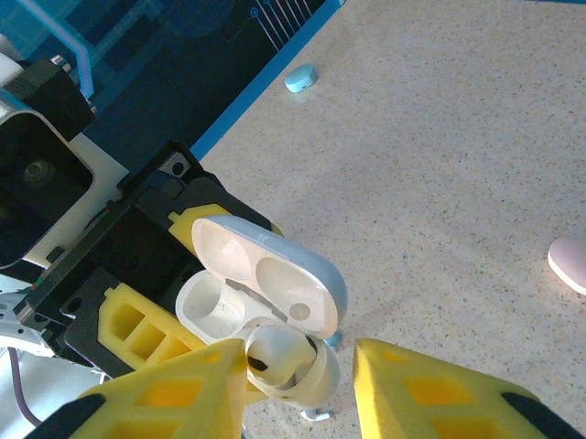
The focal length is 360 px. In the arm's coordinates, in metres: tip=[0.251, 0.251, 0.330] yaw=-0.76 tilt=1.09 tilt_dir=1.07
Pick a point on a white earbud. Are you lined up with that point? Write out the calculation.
White earbud: pixel (280, 355)
Spot straight below the gripper: (299, 356)
Offset right in the image ≈ -0.004 m
Offset up in the image ≈ -0.001 m
Image right, in the arm's axes = (cos(yaw), sin(yaw)) = (cos(-0.76), sin(-0.76)) = (0.725, -0.689)
Image up, in the arm's axes = (-sin(yaw), cos(yaw)) = (0.689, 0.725)
Move = offset right * image right + offset up * image up = -0.004 * (0.725, -0.689) + (-0.001) * (0.689, 0.725) = (-0.004, 0.002) m
Target = tip + move = (0.251, 0.251) + (-0.004, 0.002) = (0.247, 0.253) m
Distance to move = sqrt((-0.004)^2 + 0.002^2) = 0.004 m
Lined up (within 0.02 m)? 0.004 < 0.02, so yes
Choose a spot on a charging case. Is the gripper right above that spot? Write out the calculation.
Charging case: pixel (215, 306)
Spot straight below the gripper: (299, 356)
Offset right in the image ≈ -0.035 m
Offset up in the image ≈ 0.021 m
Image right, in the arm's axes = (cos(yaw), sin(yaw)) = (cos(-0.76), sin(-0.76)) = (0.725, -0.689)
Image up, in the arm's axes = (-sin(yaw), cos(yaw)) = (0.689, 0.725)
Move = offset right * image right + offset up * image up = -0.035 * (0.725, -0.689) + 0.021 * (0.689, 0.725) = (-0.011, 0.039) m
Target = tip + move = (0.251, 0.251) + (-0.011, 0.039) = (0.240, 0.290) m
Distance to move = sqrt((-0.011)^2 + 0.039^2) = 0.041 m
Lined up (within 0.02 m)? 0.041 >= 0.02, so no
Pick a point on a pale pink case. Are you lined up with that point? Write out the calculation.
Pale pink case: pixel (569, 261)
Spot straight below the gripper: (299, 356)
Offset right in the image ≈ 0.138 m
Offset up in the image ≈ 0.125 m
Image right, in the arm's axes = (cos(yaw), sin(yaw)) = (cos(-0.76), sin(-0.76)) = (0.725, -0.689)
Image up, in the arm's axes = (-sin(yaw), cos(yaw)) = (0.689, 0.725)
Move = offset right * image right + offset up * image up = 0.138 * (0.725, -0.689) + 0.125 * (0.689, 0.725) = (0.186, -0.004) m
Target = tip + move = (0.251, 0.251) + (0.186, -0.004) = (0.437, 0.247) m
Distance to move = sqrt(0.186^2 + (-0.004)^2) = 0.186 m
Lined up (within 0.02 m)? 0.186 >= 0.02, so no
